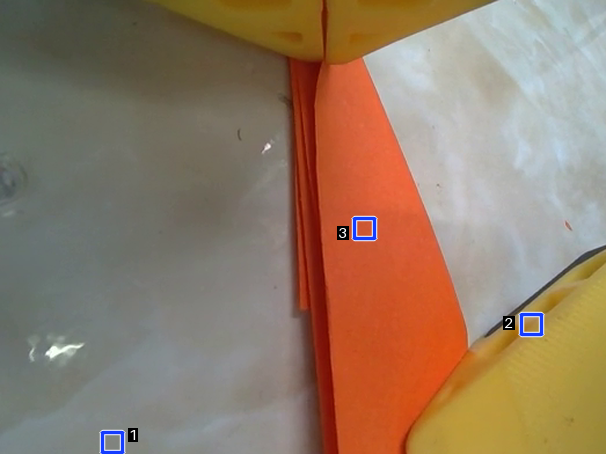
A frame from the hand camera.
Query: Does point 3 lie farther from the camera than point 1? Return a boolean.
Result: true
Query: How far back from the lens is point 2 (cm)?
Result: 7.8
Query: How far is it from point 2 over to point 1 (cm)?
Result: 6.7
